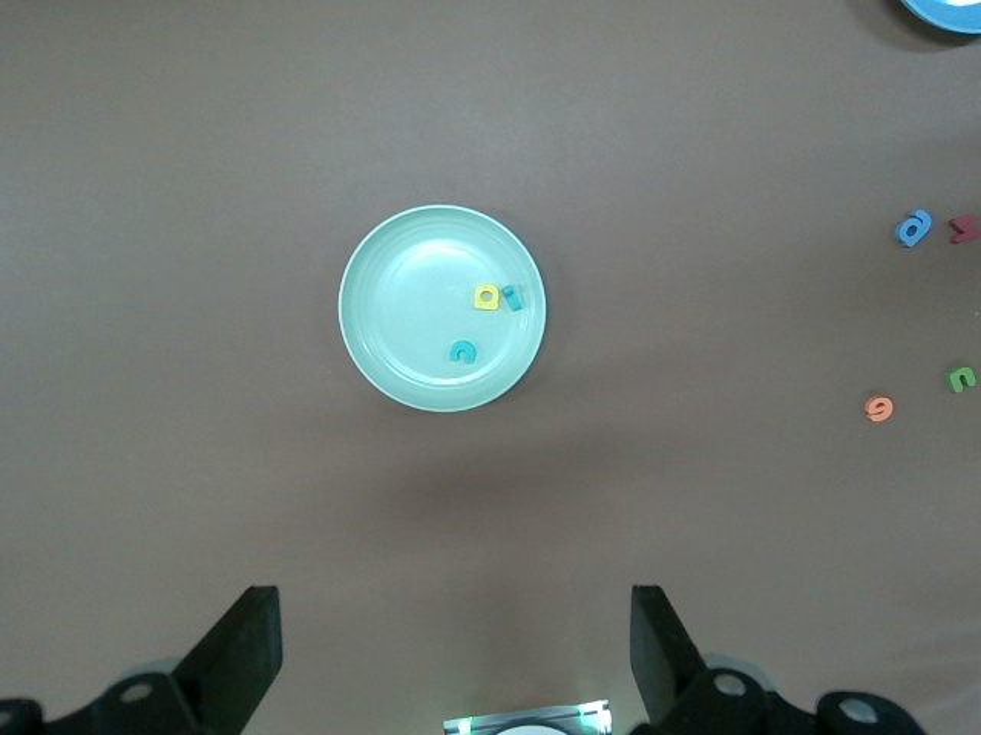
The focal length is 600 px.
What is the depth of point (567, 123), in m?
0.555
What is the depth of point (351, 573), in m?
0.646
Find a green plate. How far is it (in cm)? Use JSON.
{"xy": [417, 271], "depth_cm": 57.5}
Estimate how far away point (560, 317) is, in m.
0.593
